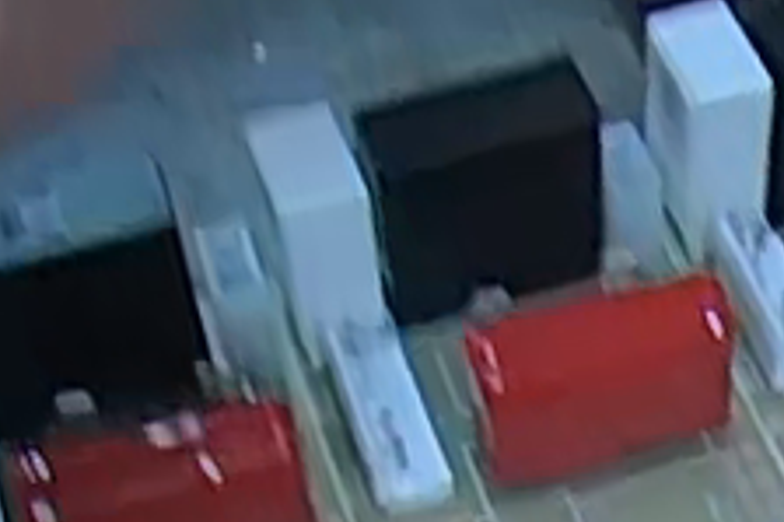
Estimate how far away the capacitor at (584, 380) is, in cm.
21.9
